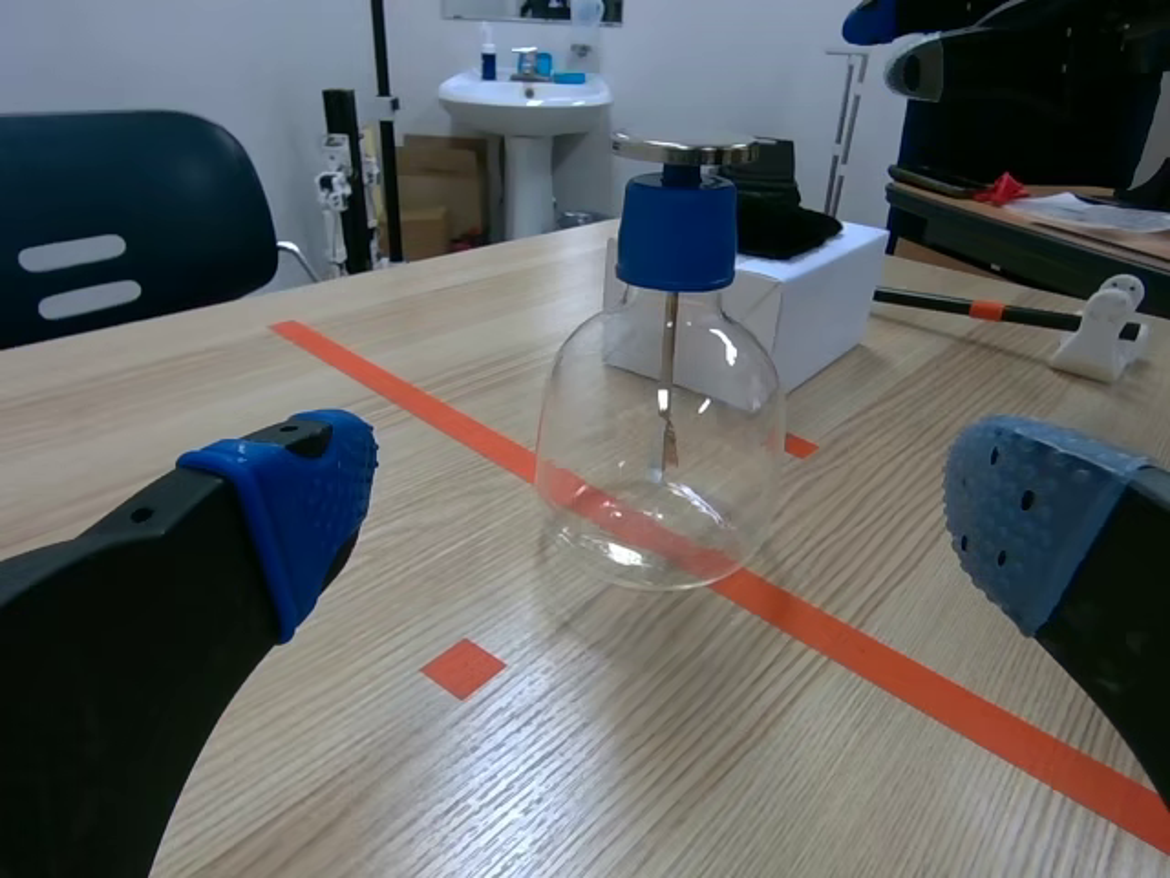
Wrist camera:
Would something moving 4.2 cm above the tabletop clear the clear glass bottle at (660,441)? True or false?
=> false
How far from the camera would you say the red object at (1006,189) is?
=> 94.0 cm
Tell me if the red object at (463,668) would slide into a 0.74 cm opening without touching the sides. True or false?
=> false
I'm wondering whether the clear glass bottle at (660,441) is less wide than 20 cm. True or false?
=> true
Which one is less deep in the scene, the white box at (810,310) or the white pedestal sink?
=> the white box
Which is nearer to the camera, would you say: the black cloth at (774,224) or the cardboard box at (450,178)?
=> the black cloth
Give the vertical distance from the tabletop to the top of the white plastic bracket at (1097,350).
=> 5.9 cm
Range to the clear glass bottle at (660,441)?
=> 23.6 cm
